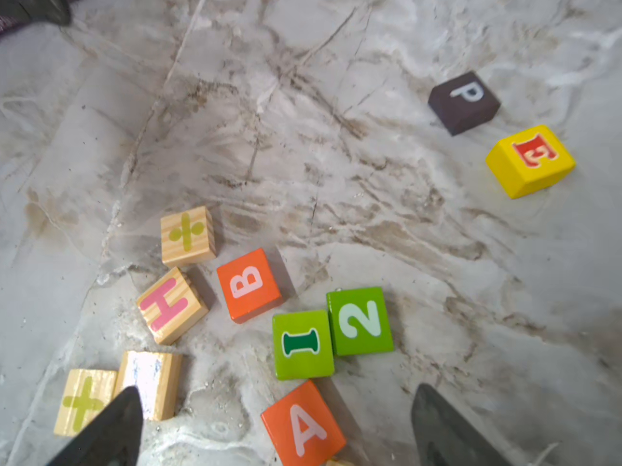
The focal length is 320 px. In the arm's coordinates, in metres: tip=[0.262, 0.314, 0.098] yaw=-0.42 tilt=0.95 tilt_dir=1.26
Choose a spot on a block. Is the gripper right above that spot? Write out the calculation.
Block: at (302, 428)
Where the gripper would land: (300, 401)
Offset right in the image ≈ 0.000 m
Offset up in the image ≈ -0.011 m
Image right, in the arm's axes = (cos(yaw), sin(yaw)) = (cos(-0.42), sin(-0.42)) = (0.913, -0.408)
Image up, in the arm's axes = (-sin(yaw), cos(yaw)) = (0.408, 0.913)
Move = offset right · image right + offset up · image up = 0.000 · (0.913, -0.408) + (-0.011) · (0.408, 0.913) = (-0.004, -0.010) m
New position = tip + move = (0.262, 0.314) + (-0.004, -0.010) = (0.258, 0.304) m
Distance to move = √((-0.004)² + (-0.010)²) = 0.011 m
Lined up (within 0.02 m)? 0.011 < 0.02, so yes
